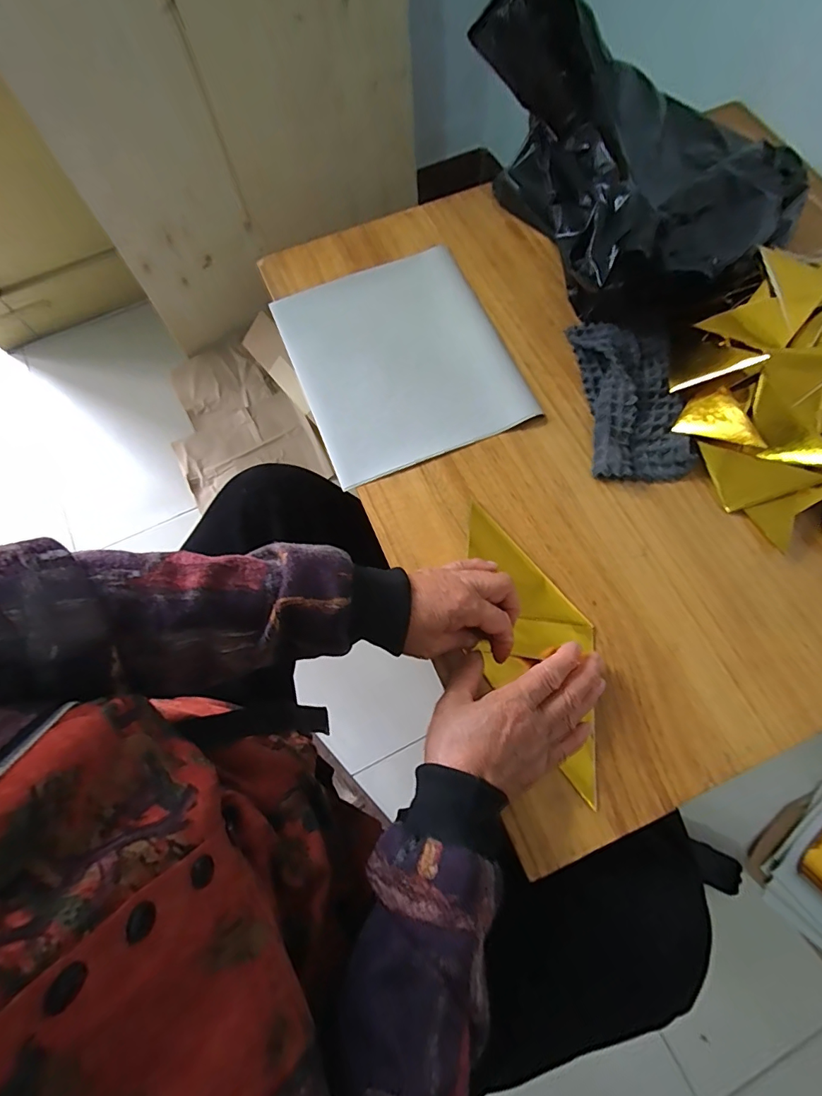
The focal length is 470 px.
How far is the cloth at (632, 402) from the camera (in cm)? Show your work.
Endpoints: (615, 324), (645, 482)
Actual span ≈ 15.9 cm
Span in the image = √((645 - 615)² + (482 - 324)²) = 161 px
Depth = focal length × actual span / span in the image = 470 × 15.9 / 161 = 46.4 cm
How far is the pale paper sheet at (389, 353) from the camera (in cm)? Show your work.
Endpoints: (305, 400), (491, 325)
Actual span ≈ 21.1 cm
Span in the image = √((491 - 305)² + (400 - 325)²) = 201 px
Depth = focal length × actual span / span in the image = 470 × 21.1 / 201 = 49.3 cm
